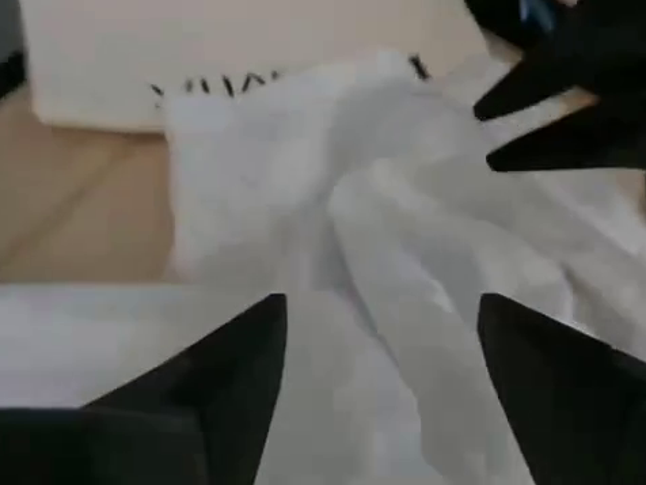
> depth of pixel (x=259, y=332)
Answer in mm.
83 millimetres
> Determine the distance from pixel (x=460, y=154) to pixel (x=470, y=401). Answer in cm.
15.0 centimetres
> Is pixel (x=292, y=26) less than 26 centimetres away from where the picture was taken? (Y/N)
N
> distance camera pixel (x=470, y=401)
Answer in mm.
220 millimetres
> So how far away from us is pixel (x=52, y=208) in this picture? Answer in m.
0.243 metres
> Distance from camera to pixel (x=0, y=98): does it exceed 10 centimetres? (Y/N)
Y
